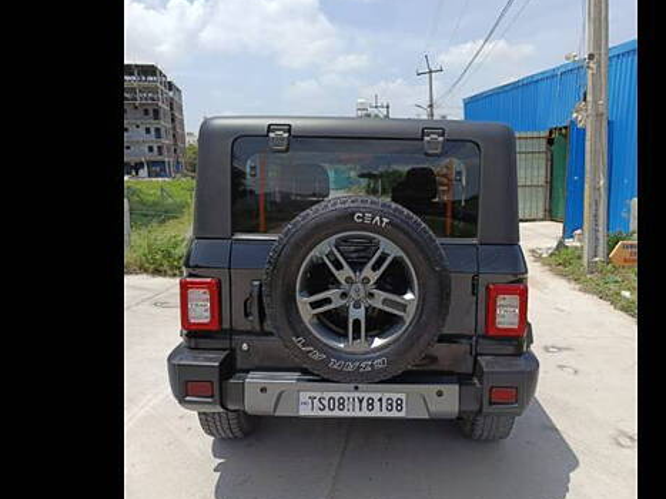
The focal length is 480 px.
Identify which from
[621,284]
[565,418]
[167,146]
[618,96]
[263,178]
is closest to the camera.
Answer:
[263,178]

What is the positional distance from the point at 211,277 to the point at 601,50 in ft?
22.8

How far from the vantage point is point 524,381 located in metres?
2.22

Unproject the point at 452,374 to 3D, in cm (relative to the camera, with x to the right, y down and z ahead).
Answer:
(61, 63, 237)

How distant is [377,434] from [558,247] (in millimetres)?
7123

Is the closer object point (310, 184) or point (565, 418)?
point (310, 184)

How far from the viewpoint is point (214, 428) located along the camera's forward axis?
292 cm

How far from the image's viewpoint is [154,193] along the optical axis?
793 inches

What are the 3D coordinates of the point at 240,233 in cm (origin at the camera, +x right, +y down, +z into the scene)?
(-47, -9, 251)

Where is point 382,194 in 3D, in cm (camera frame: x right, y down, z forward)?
(27, -30, 259)

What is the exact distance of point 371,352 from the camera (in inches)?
86.6

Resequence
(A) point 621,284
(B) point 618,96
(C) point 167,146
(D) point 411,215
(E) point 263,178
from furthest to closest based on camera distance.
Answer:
(C) point 167,146 > (B) point 618,96 > (A) point 621,284 > (E) point 263,178 > (D) point 411,215

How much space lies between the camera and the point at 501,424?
271 cm

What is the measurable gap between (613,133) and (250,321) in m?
9.94

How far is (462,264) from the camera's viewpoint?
2.29m

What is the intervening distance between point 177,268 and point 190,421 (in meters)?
5.37

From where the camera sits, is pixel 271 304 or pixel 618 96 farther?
pixel 618 96

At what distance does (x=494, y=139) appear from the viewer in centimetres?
232

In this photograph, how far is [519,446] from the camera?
2.85m

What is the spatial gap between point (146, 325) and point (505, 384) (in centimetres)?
455

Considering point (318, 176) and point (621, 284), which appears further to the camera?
point (621, 284)

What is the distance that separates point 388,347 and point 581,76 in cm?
1233

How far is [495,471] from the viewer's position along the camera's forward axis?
261 cm
